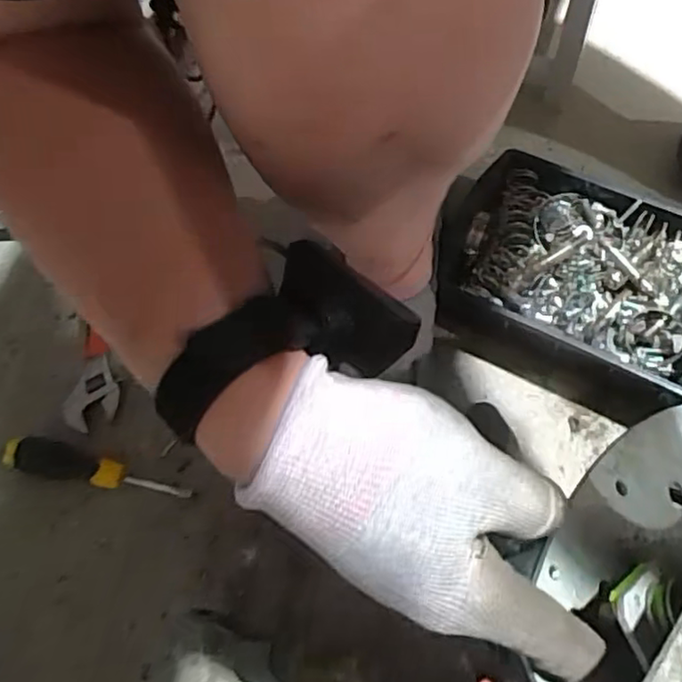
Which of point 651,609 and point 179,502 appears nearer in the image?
point 651,609

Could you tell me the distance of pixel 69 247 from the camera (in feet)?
0.914

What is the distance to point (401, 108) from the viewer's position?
0.743 ft

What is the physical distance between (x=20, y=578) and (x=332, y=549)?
41.7cm

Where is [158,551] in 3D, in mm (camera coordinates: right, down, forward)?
(-143, 163, 573)

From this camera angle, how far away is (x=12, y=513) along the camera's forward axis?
58.9 cm

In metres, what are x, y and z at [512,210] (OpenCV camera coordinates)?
(0.172, -0.132, 0.595)

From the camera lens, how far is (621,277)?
0.539m

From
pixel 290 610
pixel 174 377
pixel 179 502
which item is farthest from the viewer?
pixel 179 502

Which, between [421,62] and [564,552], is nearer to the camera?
[421,62]

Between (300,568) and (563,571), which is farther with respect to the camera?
(300,568)

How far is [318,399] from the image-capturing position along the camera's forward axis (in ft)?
0.766

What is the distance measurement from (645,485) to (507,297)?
0.254 m

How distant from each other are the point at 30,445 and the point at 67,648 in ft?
0.520

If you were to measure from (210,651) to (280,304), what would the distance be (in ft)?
1.198

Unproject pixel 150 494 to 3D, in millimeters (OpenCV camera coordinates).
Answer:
(-158, 123, 592)

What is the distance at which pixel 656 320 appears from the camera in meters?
0.520

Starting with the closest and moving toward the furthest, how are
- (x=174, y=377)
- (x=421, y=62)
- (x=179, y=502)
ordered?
(x=421, y=62), (x=174, y=377), (x=179, y=502)

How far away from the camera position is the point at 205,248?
0.843 ft

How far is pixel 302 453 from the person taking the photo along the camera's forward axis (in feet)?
0.744

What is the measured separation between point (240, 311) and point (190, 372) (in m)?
0.030

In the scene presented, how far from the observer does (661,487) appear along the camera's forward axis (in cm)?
32.6

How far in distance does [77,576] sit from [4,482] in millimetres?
129
